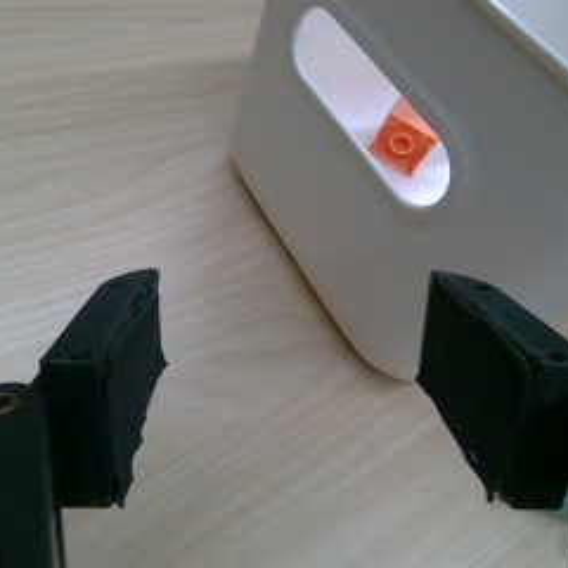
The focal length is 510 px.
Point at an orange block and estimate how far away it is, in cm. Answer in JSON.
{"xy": [405, 140], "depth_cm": 30.0}
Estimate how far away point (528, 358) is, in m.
0.071
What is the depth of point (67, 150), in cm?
25.7
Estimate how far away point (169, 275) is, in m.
0.233
